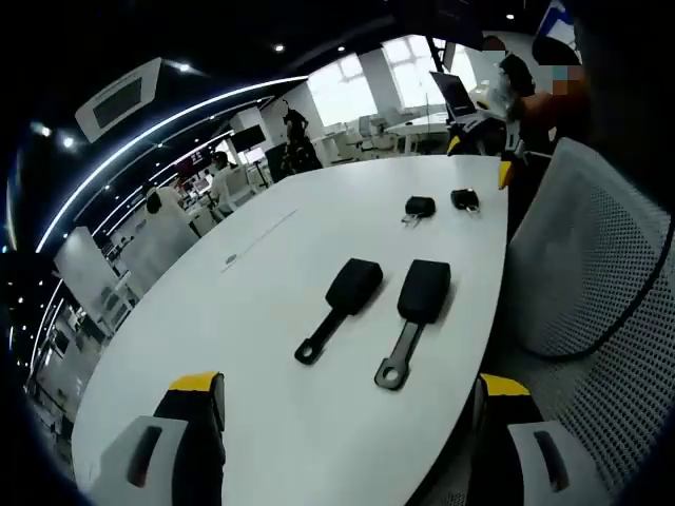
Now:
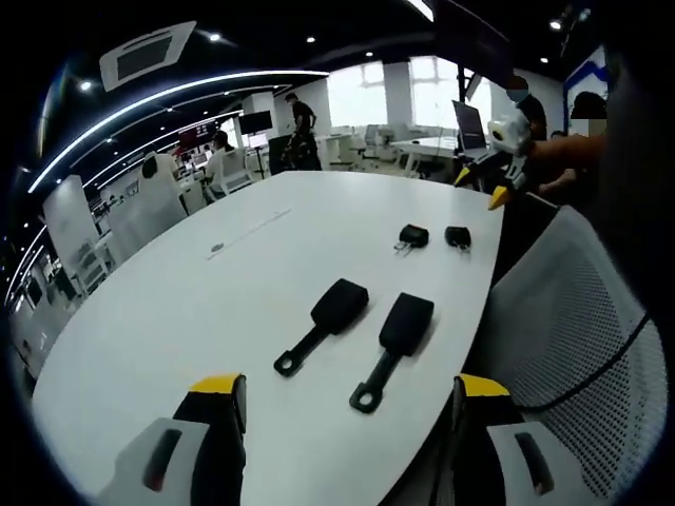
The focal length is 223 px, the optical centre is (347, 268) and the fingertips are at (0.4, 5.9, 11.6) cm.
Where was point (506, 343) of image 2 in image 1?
[534, 293]
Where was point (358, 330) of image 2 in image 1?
[376, 306]
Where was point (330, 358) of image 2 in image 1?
[351, 339]
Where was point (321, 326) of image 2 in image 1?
[337, 309]
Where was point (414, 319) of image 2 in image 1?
[431, 284]
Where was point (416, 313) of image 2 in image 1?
[432, 277]
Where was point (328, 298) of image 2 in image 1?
[341, 280]
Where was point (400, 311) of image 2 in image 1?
[415, 278]
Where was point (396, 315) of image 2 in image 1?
[411, 283]
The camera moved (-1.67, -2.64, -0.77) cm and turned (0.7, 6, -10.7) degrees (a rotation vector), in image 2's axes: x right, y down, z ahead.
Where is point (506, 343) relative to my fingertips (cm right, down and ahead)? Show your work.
Same point in image 1: (534, 293)
Lens distortion: too large to triangulate
Depth ≈ 21.4 cm
Right of the camera ≈ 19.7 cm
Down from the camera ≈ 9.3 cm
Offset = (right, down, depth) - fingertips = (19.7, 9.3, 21.4) - (0.4, 5.9, 11.6) = (19.3, 3.4, 9.8) cm
Between the fingers? no
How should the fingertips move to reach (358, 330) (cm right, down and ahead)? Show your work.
Same point in image 1: (376, 306)
Lens distortion: small
Corrected for the turn = (376, 306) rotated by (-0.7, -6, 10.7) degrees = (345, 311)
Disparity in y = 311 - 330 = -19 px
Pixels from centre = 311 - 268 = 43 px
Depth = (focal length × move down - pixels from centre × move ahead) / disparity = (223 × (-2.64) - 43 × (-0.77)) / (-19) = (-588.72 - (-33.11)) / (-19) = -555.61 / (-19) = 29.2 cm
Right of the camera ≈ 1.4 cm
Down from the camera ≈ 8.4 cm
Offset = (right, down, depth) - fingertips = (1.4, 8.4, 29.2) - (0.4, 5.9, 11.6) = (1.0, 2.5, 17.6) cm
Between the fingers? no
